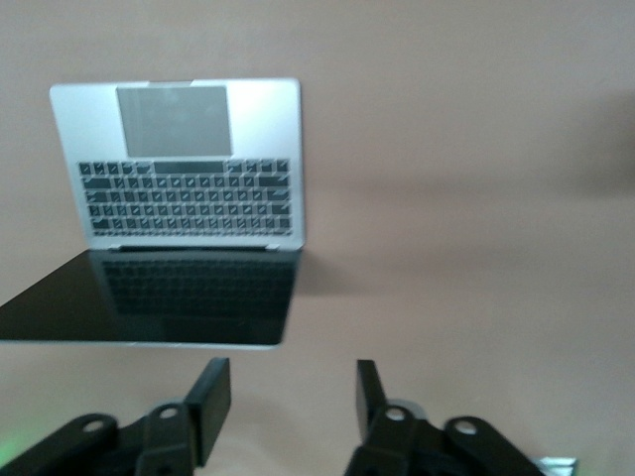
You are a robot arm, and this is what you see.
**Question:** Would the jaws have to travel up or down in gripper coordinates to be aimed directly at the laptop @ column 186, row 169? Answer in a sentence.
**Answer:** To aim directly at the laptop @ column 186, row 169, the end effector must shift, in its own frame, up.

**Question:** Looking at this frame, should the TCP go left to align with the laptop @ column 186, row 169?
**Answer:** yes

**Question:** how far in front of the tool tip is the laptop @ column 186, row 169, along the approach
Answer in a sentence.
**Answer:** The gripper's remaining advance to be level with the laptop @ column 186, row 169 is 13.3 in.

